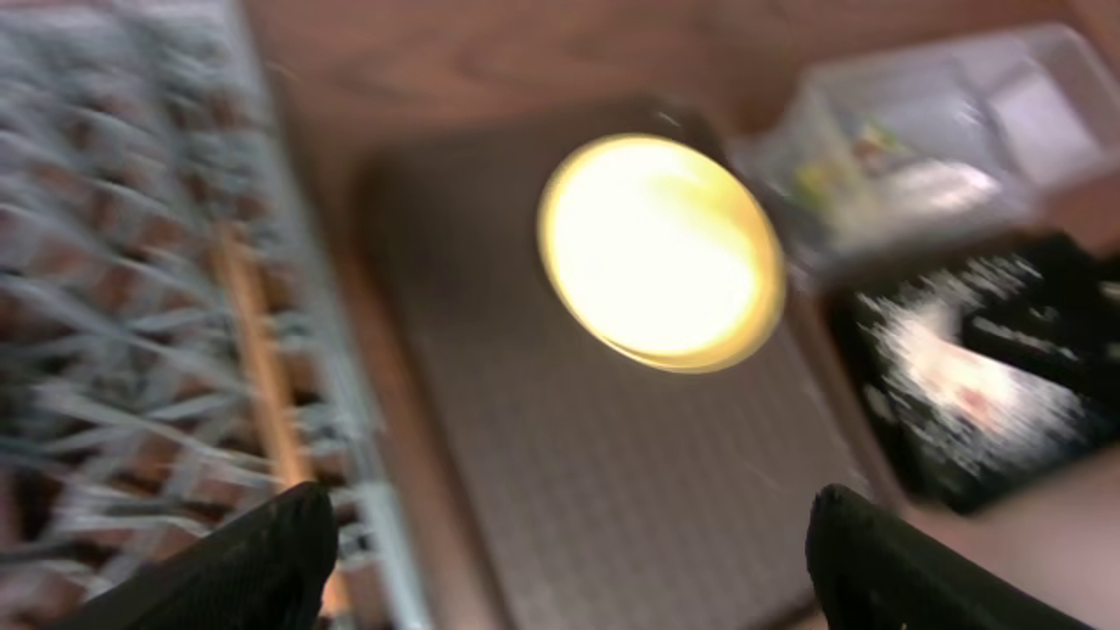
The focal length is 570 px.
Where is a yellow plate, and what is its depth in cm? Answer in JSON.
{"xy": [655, 233], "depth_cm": 44.3}
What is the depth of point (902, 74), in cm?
46.5
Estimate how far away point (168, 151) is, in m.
0.36
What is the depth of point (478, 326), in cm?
38.7
